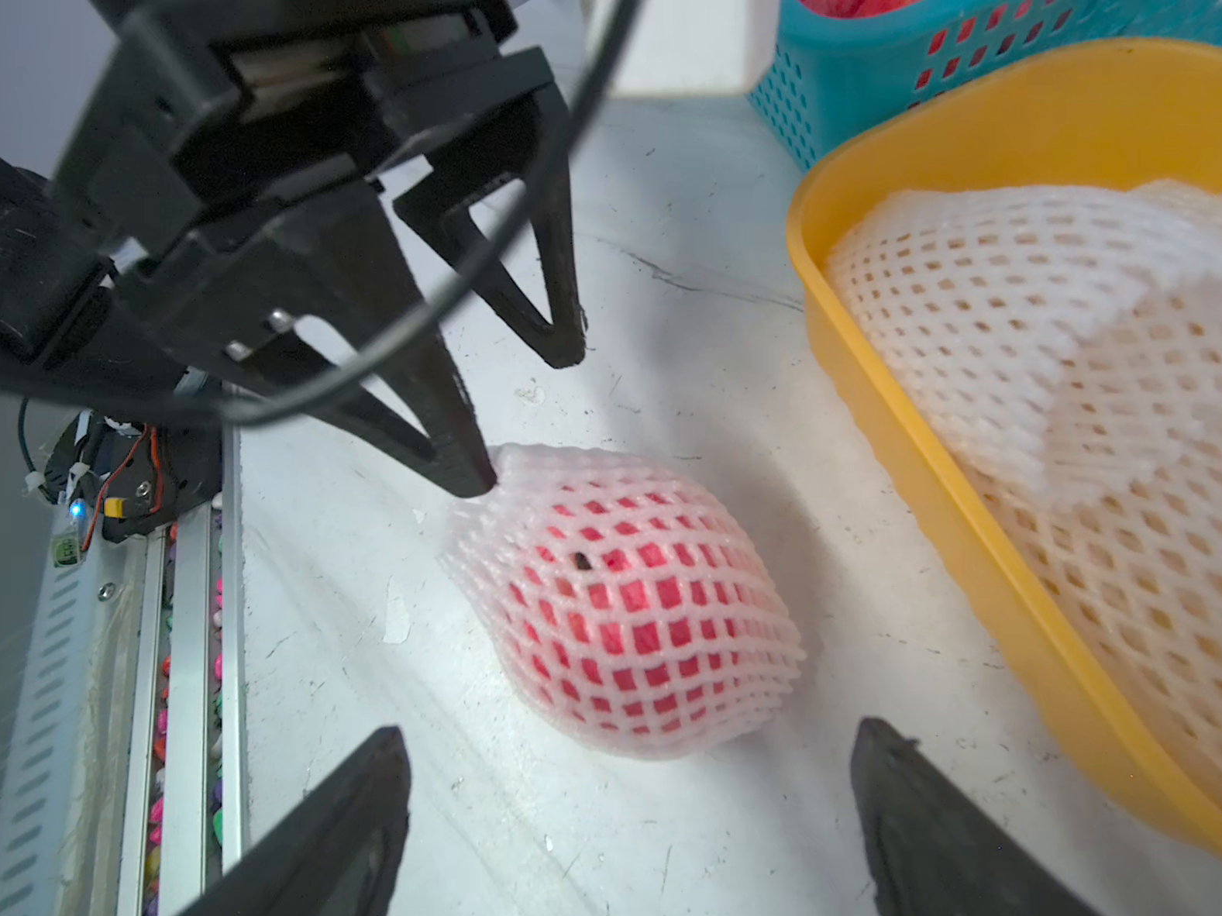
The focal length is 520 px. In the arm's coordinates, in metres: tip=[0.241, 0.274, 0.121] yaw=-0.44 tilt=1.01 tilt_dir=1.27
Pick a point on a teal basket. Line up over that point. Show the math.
Teal basket: at (855, 69)
Going straight down, the gripper lands at: (689, 768)
Offset right in the picture: about 0.085 m
Offset up in the picture: about 0.209 m
Picture right, in the arm's axes = (cos(yaw), sin(yaw)) = (cos(-0.44), sin(-0.44)) = (0.905, -0.426)
Picture up, in the arm's axes = (-sin(yaw), cos(yaw)) = (0.426, 0.905)
Move = offset right * picture right + offset up * picture up = 0.085 * (0.905, -0.426) + 0.209 * (0.426, 0.905) = (0.166, 0.153) m
New position = tip + move = (0.241, 0.274) + (0.166, 0.153) = (0.407, 0.427) m
Length of the move = sqrt(0.166^2 + 0.153^2) = 0.226 m
Lined up before the move (within 0.02 m)? 0.226 >= 0.02, so no
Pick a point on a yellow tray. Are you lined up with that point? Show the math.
Yellow tray: at (1119, 114)
Going straight down, the gripper lands at: (689, 768)
Offset right in the picture: about 0.188 m
Offset up in the picture: about 0.207 m
Picture right, in the arm's axes = (cos(yaw), sin(yaw)) = (cos(-0.44), sin(-0.44)) = (0.905, -0.426)
Picture up, in the arm's axes = (-sin(yaw), cos(yaw)) = (0.426, 0.905)
Move = offset right * picture right + offset up * picture up = 0.188 * (0.905, -0.426) + 0.207 * (0.426, 0.905) = (0.258, 0.107) m
New position = tip + move = (0.241, 0.274) + (0.258, 0.107) = (0.499, 0.381) m
Length of the move = sqrt(0.258^2 + 0.107^2) = 0.279 m
Lined up (within 0.02 m)? 0.279 >= 0.02, so no
